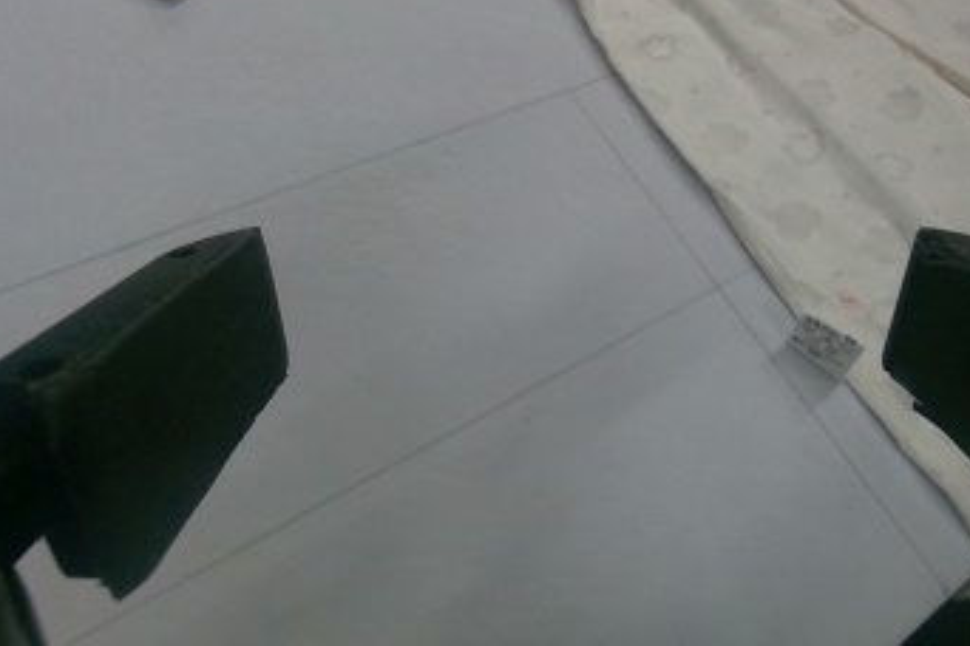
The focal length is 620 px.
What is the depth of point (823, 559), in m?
0.17
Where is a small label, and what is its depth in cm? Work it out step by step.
Pixel: (823, 347)
Edges: (797, 327), (853, 365)
Size in pixels = sqrt((853 - 797)**2 + (365 - 327)**2) = 68 px
Physical size ~ 1.9 cm
Distance = focal length * physical size / size in pixels = 620 * 1.9 / 68 = 17.3 cm
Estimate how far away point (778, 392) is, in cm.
18.8
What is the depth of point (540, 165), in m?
0.21
